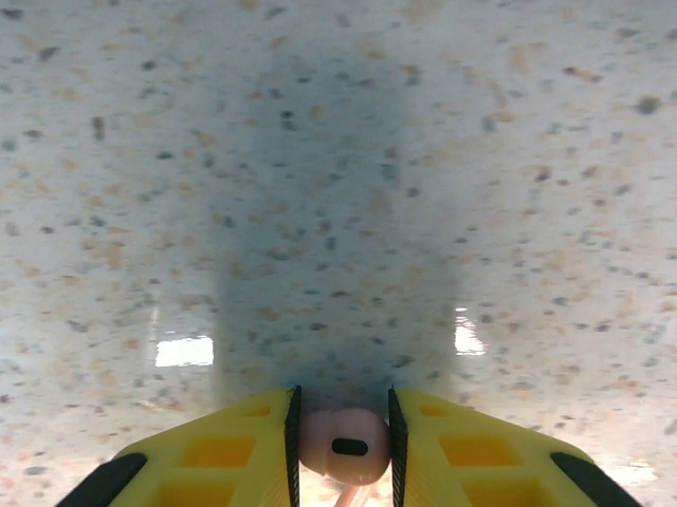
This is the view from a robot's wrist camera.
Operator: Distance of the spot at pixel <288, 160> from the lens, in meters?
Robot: 0.079 meters.
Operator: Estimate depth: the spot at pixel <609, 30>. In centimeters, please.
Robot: 7.4 centimeters.
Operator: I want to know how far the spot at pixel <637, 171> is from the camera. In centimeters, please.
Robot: 8.2 centimeters.
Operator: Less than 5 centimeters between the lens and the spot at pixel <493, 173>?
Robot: No.
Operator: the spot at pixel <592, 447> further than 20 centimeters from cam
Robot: No.
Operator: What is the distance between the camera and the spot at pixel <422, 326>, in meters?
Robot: 0.090 meters.
